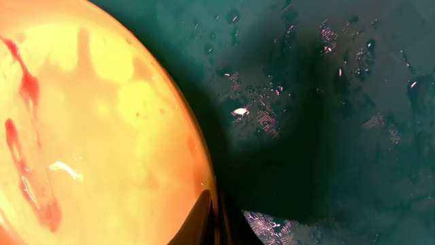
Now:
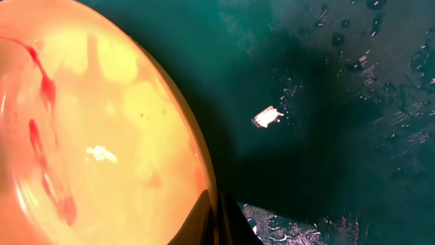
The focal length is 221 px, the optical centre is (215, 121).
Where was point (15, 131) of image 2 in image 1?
out of view
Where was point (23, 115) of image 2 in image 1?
out of view
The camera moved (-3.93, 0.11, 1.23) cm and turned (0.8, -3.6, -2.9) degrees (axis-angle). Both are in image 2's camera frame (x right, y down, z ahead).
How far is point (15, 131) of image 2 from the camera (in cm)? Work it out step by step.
Same point in image 1: out of view, so can't triangulate
Depth ~ 14.1 cm
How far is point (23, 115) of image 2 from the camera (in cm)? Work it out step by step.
Same point in image 1: out of view, so can't triangulate
Depth ~ 13.4 cm
